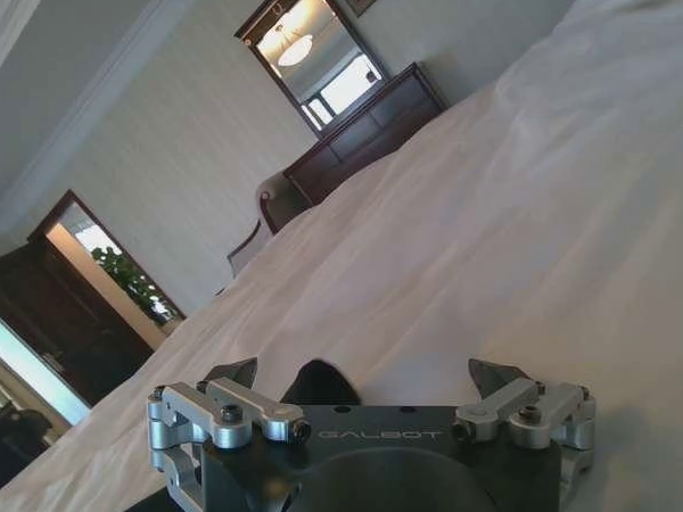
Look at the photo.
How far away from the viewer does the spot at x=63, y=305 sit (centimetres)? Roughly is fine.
440 cm
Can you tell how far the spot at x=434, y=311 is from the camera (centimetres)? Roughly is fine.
27 cm
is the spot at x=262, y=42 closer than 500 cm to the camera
yep
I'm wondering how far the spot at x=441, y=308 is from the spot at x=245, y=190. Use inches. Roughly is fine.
144 in
